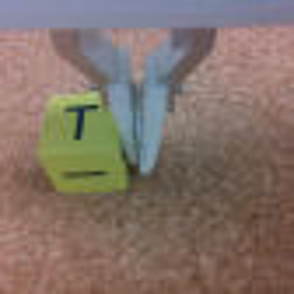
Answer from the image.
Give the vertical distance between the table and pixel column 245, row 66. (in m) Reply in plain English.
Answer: Relative to the table, the height of pixel column 245, row 66 is 0.000 m.
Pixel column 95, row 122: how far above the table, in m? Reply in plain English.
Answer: Relative to the table, the height of pixel column 95, row 122 is 0.028 m.
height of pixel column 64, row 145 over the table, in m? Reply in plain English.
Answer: Measured up from the table, pixel column 64, row 145 is at 0.028 m.
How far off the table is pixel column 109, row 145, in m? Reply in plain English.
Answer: Pixel column 109, row 145 is 0.030 m above the table.
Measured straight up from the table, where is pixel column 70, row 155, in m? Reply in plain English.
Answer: Measured up from the table, pixel column 70, row 155 is at 0.028 m.
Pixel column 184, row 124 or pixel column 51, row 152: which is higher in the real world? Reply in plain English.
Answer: The one that's higher is pixel column 51, row 152.
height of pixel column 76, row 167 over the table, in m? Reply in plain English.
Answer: Relative to the table, the height of pixel column 76, row 167 is 0.017 m.
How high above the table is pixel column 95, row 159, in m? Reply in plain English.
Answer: Measured up from the table, pixel column 95, row 159 is at 0.024 m.
